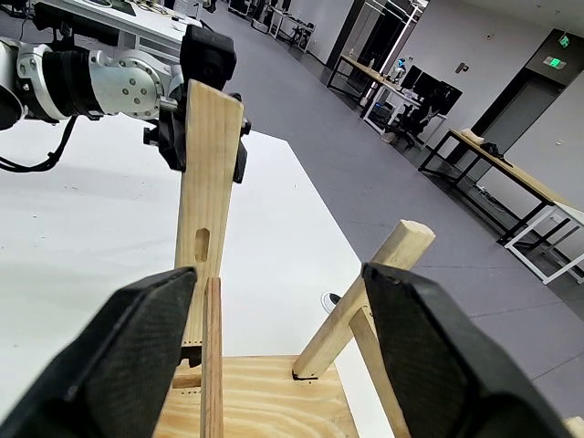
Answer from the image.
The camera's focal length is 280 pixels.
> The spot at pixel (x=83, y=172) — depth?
45.3 cm.
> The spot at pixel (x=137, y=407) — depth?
6.4 cm.
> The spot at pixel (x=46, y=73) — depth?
26.7 cm.
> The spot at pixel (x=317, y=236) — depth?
58.4 cm.
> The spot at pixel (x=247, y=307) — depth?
39.8 cm.
